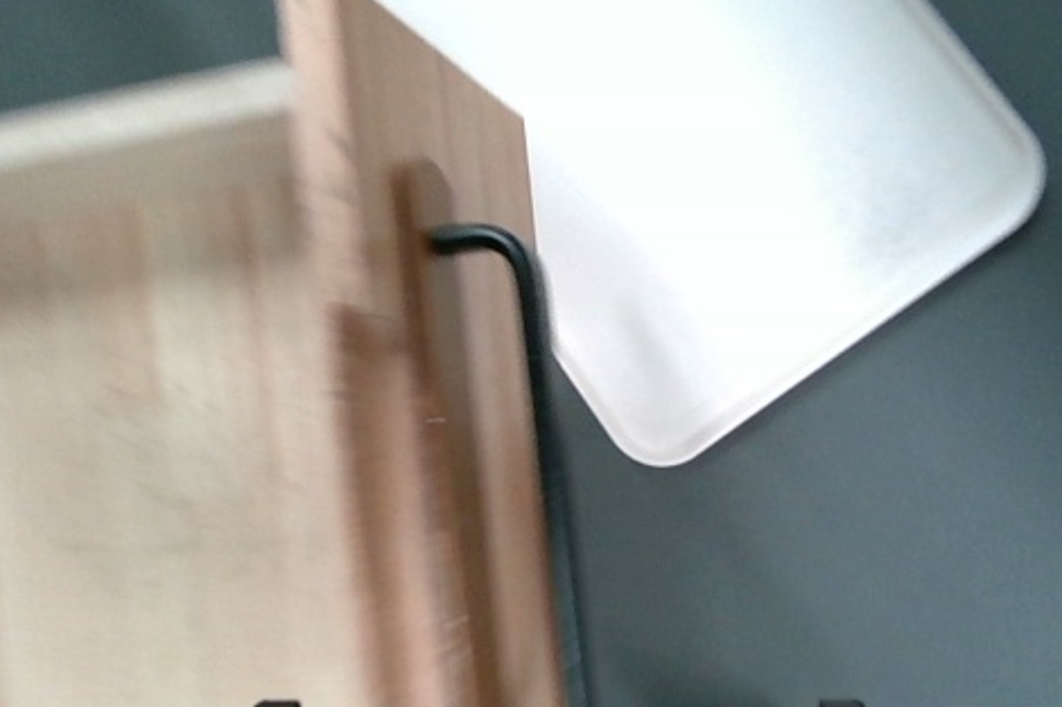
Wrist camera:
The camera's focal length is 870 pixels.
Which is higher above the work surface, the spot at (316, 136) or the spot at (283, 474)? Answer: It's the spot at (316, 136).
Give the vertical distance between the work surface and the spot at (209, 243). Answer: It's 226 mm up.
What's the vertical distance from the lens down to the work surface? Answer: It's 497 mm up.
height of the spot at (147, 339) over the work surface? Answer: It's 223 mm up.
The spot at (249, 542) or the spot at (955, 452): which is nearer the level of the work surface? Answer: It's the spot at (955, 452).
